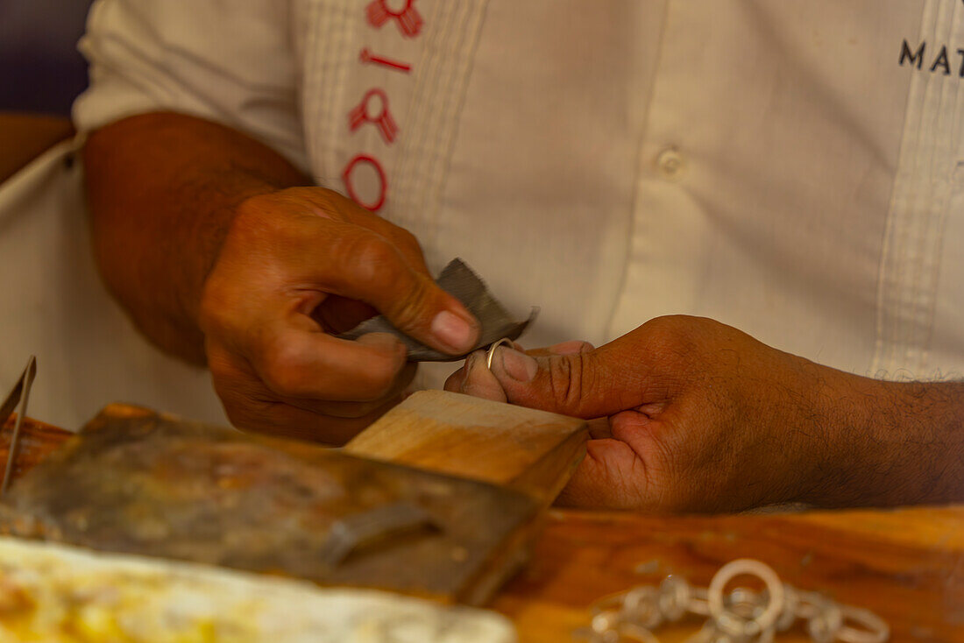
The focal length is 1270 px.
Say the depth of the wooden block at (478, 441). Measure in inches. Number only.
18.8
